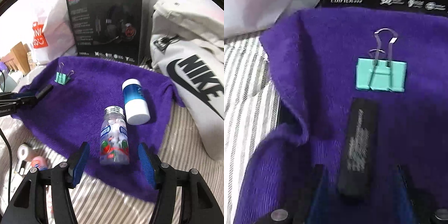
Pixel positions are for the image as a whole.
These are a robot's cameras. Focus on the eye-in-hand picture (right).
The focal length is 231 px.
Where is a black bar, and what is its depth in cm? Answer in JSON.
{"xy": [358, 144], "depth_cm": 16.1}
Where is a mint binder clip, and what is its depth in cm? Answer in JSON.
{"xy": [381, 74], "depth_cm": 19.7}
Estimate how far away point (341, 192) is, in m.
0.142
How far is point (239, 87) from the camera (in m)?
0.196
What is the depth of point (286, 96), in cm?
14.9
